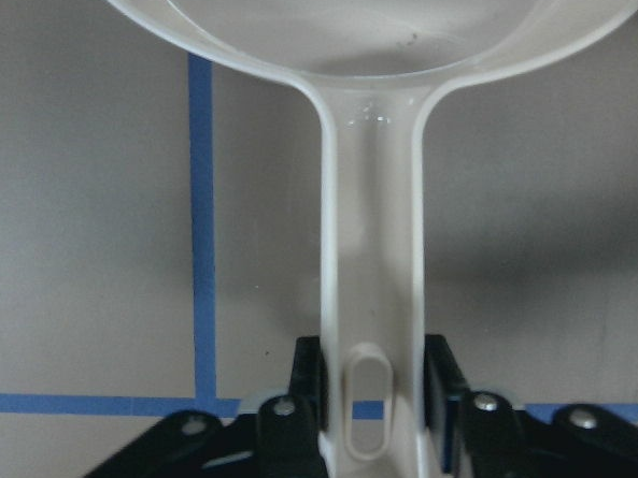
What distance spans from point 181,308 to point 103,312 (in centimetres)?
3.5

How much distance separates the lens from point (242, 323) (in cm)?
23.4

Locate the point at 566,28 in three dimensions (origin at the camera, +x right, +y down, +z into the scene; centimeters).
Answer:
(9.9, -8.5, 19.8)

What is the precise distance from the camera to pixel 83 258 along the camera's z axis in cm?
22.9

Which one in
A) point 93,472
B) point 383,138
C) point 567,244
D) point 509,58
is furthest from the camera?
point 567,244

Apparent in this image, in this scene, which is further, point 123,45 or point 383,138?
point 123,45

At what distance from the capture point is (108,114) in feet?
0.72

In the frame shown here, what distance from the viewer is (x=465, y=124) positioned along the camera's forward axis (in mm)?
219

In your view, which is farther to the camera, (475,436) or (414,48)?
(414,48)

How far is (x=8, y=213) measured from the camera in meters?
0.23

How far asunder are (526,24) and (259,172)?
0.420ft

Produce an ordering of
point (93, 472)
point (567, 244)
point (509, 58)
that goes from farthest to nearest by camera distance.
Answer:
1. point (567, 244)
2. point (509, 58)
3. point (93, 472)

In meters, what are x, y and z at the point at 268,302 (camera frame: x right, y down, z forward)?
(-0.023, 0.029, 0.232)

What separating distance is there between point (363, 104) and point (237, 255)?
95 millimetres

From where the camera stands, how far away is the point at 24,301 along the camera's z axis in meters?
0.23

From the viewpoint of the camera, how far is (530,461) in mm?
89

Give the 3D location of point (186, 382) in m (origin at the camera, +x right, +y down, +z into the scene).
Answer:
(-0.062, 0.068, 0.239)

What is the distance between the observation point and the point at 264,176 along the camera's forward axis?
0.22 metres

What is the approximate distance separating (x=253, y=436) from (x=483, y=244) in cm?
15.6

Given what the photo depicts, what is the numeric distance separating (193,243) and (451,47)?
0.458 feet

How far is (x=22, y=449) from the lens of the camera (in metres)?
0.24

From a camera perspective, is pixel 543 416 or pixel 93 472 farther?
pixel 543 416

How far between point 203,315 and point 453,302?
0.12m
